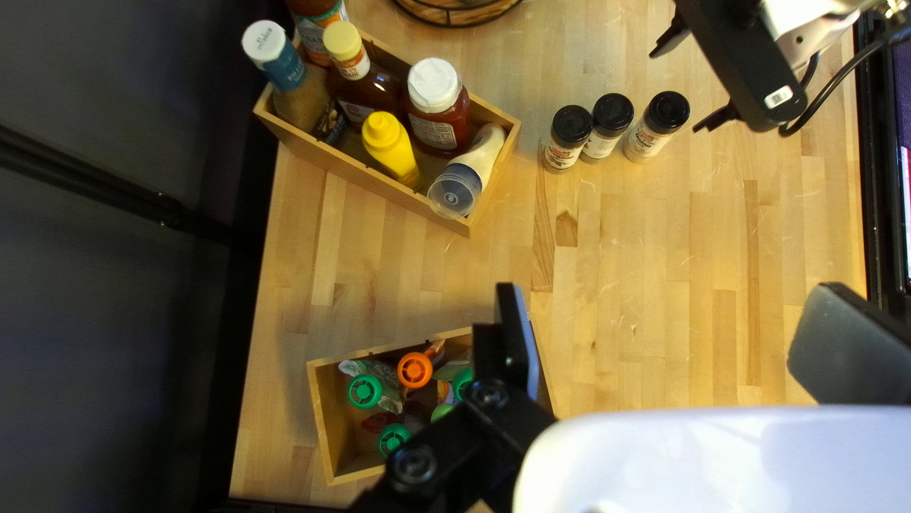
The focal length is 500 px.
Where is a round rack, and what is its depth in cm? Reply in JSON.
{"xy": [456, 23], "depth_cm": 67.9}
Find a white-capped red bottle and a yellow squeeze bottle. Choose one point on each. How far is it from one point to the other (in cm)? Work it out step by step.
White-capped red bottle: at (439, 110), depth ~ 52.4 cm
Yellow squeeze bottle: at (389, 143), depth ~ 52.3 cm
Offset across the image ~ 6.2 cm
Depth offset = 52.4 - 52.3 = 0.1 cm
Total distance = sqrt(offset across the image**2 + depth offset**2) = sqrt(6.2**2 + 0.1**2) = 6.2 cm
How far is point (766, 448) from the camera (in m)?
0.074
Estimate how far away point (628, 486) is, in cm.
7.0
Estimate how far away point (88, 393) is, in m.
0.586
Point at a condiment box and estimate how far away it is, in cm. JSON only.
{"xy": [323, 157], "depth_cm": 60.7}
